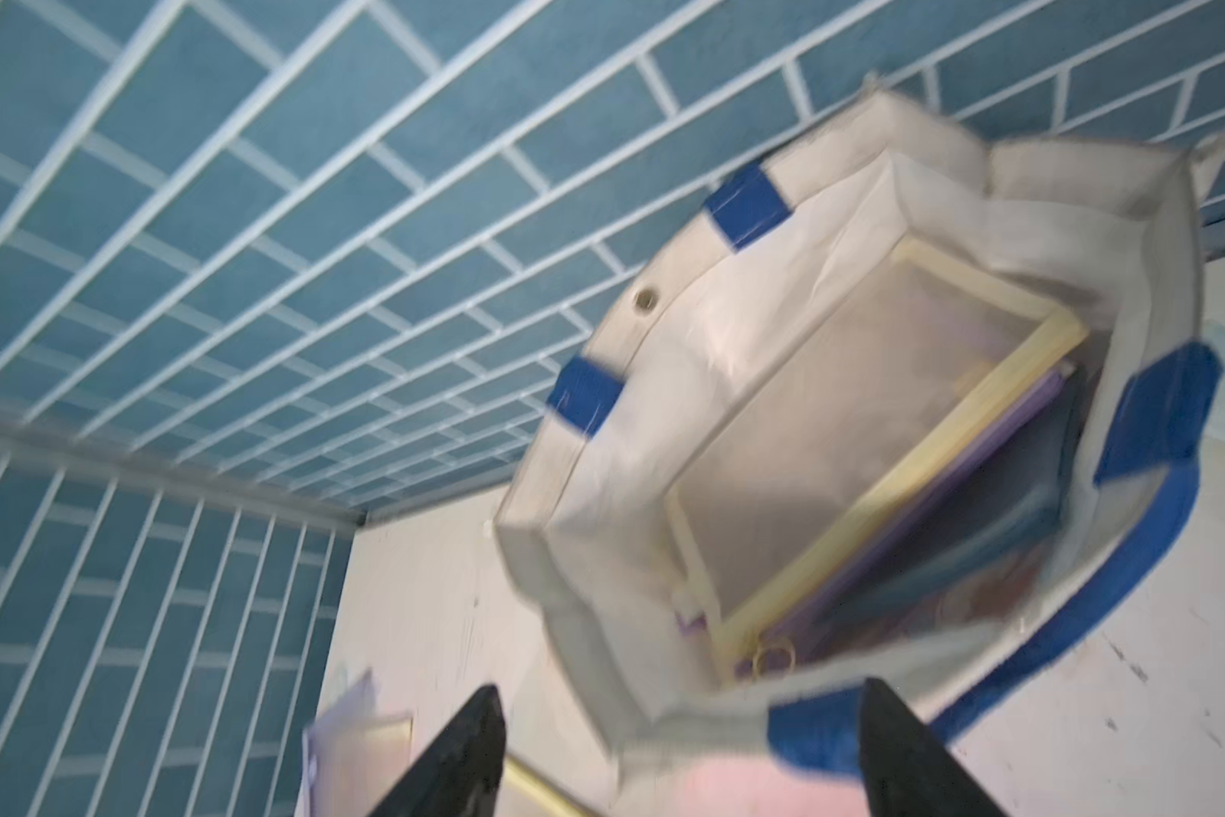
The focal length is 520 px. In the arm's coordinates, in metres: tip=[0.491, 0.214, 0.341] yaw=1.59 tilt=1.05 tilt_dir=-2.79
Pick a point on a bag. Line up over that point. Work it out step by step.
Bag: pixel (610, 487)
Spot straight below the gripper: (822, 705)
Gap right in the picture ≈ -0.130 m
Gap up in the picture ≈ 0.111 m
Picture right, in the arm's axes = (cos(yaw), sin(yaw)) = (cos(1.59), sin(1.59)) = (-0.019, 1.000)
Picture up, in the arm's axes = (-sin(yaw), cos(yaw)) = (-1.000, -0.019)
Move = gap right · picture right + gap up · picture up = -0.130 · (-0.019, 1.000) + 0.111 · (-1.000, -0.019) = (-0.109, -0.132) m
New position = tip + move = (0.491, 0.214) + (-0.109, -0.132) = (0.382, 0.082) m
Distance to move = √((-0.109)² + (-0.132)²) = 0.171 m
Lined up before moving (within 0.02 m)? 0.171 ≥ 0.02, so no
